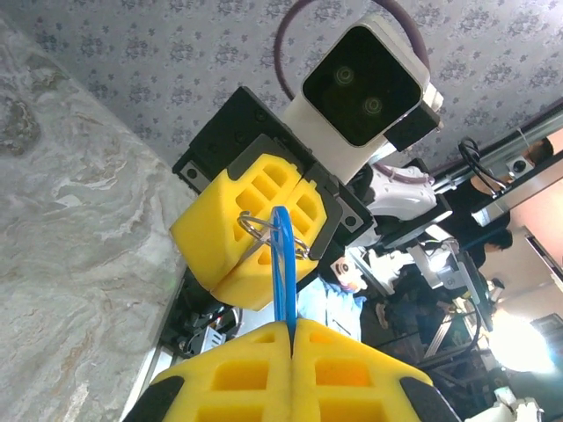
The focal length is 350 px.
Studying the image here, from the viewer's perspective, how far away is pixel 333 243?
19.0cm

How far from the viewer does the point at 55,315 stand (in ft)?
1.315

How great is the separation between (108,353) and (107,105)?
1.715 feet

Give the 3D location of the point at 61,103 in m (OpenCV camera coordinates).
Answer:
(-0.373, -0.180, 0.567)

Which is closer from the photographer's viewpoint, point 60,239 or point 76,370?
point 76,370

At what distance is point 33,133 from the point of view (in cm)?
49.7

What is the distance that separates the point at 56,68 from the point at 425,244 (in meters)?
0.841

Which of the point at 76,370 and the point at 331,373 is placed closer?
the point at 331,373

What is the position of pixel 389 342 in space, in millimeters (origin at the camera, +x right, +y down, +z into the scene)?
(951, 1203, 3156)

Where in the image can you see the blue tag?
(283, 264)

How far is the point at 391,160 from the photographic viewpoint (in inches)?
28.98

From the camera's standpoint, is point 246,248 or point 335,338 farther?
point 246,248

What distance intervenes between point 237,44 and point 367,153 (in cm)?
56.5

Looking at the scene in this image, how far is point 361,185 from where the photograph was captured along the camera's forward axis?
34.0 centimetres

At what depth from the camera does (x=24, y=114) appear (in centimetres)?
50.0

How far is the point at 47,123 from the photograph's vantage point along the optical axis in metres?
0.525

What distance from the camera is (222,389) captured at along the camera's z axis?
0.224ft

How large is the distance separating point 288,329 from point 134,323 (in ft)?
1.527
